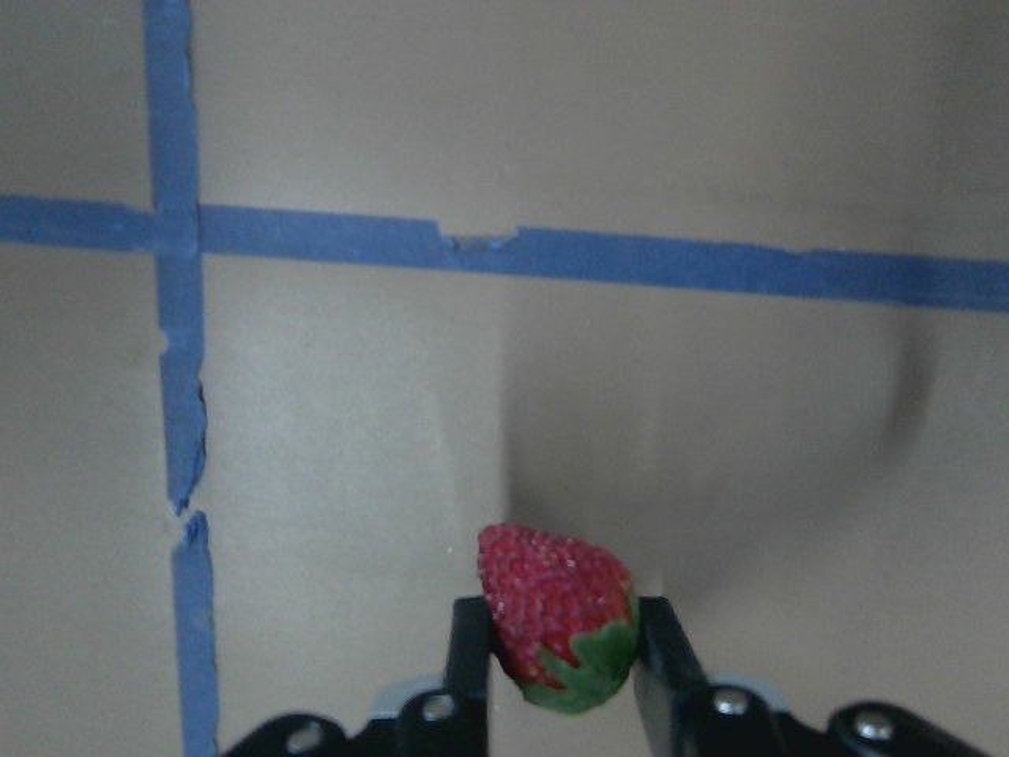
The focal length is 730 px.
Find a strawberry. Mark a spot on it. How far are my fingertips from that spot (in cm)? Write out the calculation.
Where the fingertips would meet: at (562, 645), depth ≈ 16.0 cm
Strawberry: at (562, 600), depth ≈ 13.8 cm
Forward = object depth − fingertip depth = 13.8 − 16.0 = -2.2 cm
Right of the fingertips ≈ -0.2 cm
Down from the fingertips ≈ -1.7 cm
Straight-line distance = √(forward² + right² + down²) = √((-2.2)² + (-0.2)² + (-1.7)²) = 2.8 cm
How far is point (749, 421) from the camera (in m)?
0.16
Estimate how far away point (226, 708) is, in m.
0.18
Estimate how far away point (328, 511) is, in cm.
16.6
